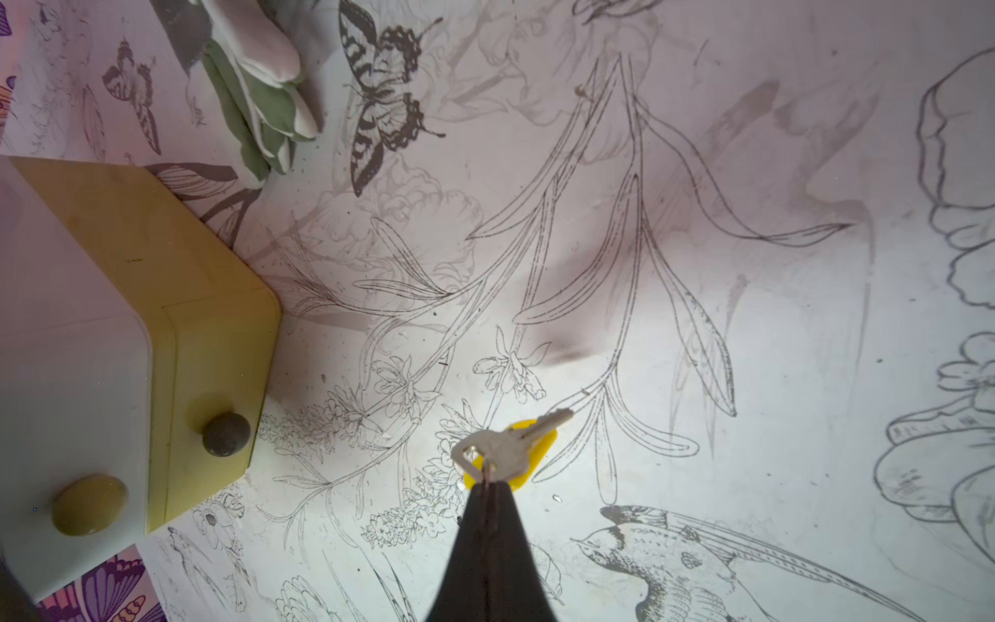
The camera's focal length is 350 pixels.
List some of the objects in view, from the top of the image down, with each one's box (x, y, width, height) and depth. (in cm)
- green and white glove: [201, 0, 117, 182], 15.1 cm
- yellow plastic piece: [11, 158, 269, 373], 21.4 cm
- yellow plastic piece: [52, 474, 76, 62], 19.4 cm

